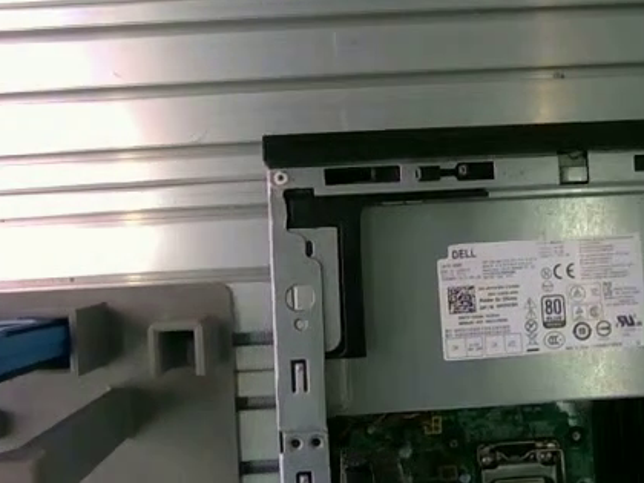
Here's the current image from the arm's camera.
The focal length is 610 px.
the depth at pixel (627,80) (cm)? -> 38.5 cm
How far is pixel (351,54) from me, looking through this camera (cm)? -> 38.5 cm
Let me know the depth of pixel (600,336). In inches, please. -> 8.7 in
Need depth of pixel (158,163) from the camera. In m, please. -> 0.383 m
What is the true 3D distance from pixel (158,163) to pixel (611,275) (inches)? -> 10.7 in
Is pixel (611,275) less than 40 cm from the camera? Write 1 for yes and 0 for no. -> 1
